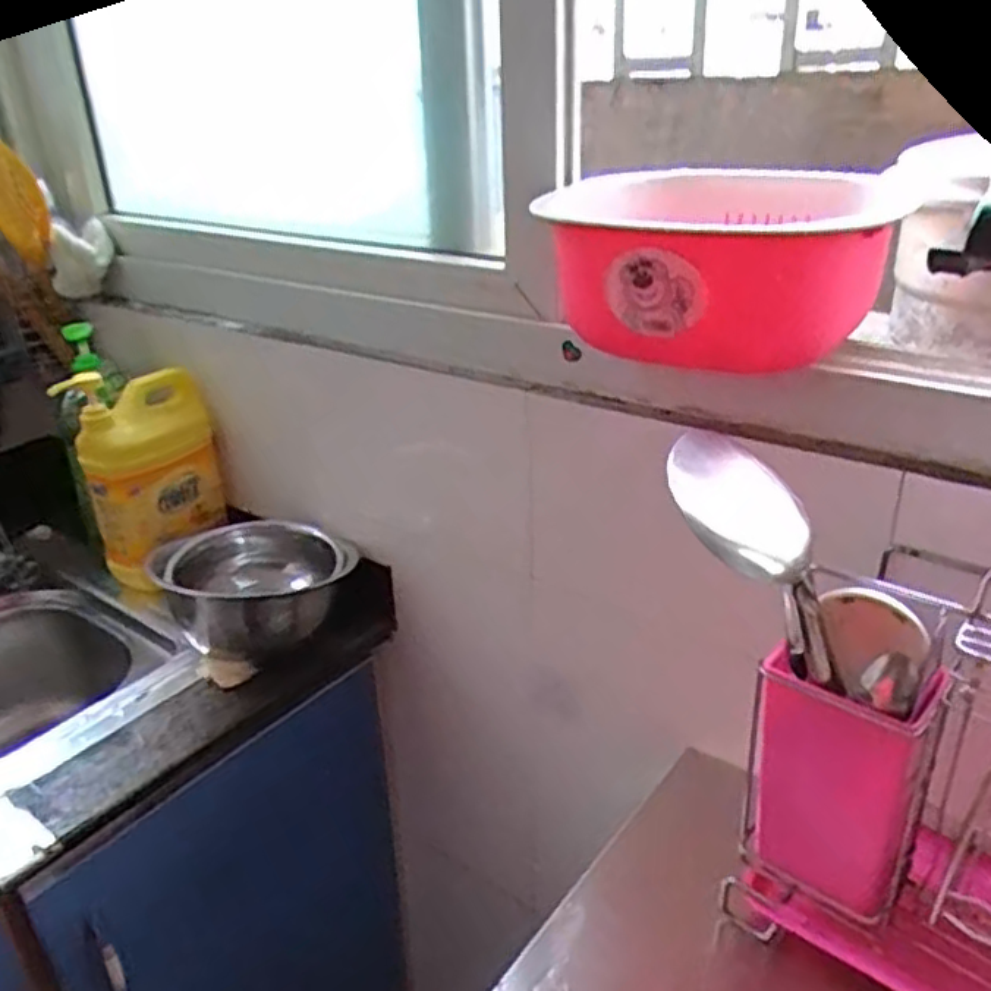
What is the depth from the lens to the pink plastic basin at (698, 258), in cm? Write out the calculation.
Edge pixels: (530, 203), (915, 203)
Real size across the view ≈ 27.7 cm
Apparent size = 915 - 530 = 385 px
Focal length ≈ 850 px
Distance from the camera = focal length * real size / apparent size = 850 * 27.7 / 385 = 61.2 cm
